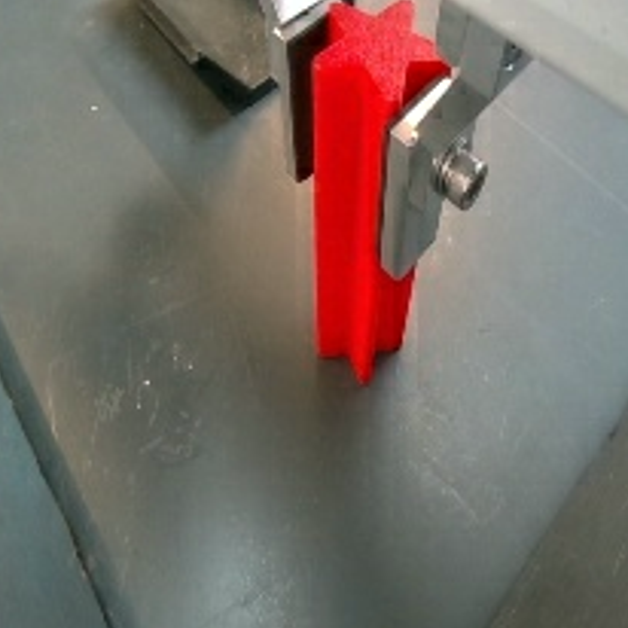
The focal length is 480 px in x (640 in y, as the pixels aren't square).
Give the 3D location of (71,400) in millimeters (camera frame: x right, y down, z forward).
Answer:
(-95, 26, 191)

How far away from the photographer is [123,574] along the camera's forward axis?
6.52 inches

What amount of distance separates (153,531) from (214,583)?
0.026 metres

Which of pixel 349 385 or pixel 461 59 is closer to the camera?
pixel 461 59

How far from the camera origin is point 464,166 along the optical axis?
0.363ft

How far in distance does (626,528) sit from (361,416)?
0.298ft

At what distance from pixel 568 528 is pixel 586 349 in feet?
0.207

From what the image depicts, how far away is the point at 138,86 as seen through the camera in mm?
266

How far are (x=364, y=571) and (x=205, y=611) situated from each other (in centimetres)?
5.3

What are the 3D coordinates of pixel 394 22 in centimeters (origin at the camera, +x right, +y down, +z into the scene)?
(2.4, -6.4, 13.5)

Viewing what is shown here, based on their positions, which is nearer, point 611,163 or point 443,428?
point 443,428

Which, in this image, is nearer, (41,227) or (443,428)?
(443,428)

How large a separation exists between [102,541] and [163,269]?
0.286ft

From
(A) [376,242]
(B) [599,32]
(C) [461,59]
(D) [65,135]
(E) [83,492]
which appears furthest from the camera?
(D) [65,135]

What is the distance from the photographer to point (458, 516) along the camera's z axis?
0.169 metres

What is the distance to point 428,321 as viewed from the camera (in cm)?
20.1

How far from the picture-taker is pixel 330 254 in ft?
0.533

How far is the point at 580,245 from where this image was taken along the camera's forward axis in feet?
0.702

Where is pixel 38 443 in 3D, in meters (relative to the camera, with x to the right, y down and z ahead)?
(-0.104, 0.037, 0.185)

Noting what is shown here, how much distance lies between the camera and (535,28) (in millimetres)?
67

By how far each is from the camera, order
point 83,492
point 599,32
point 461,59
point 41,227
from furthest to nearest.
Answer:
1. point 41,227
2. point 83,492
3. point 461,59
4. point 599,32

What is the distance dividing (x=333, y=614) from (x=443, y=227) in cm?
13.3

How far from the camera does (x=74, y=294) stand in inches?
8.32
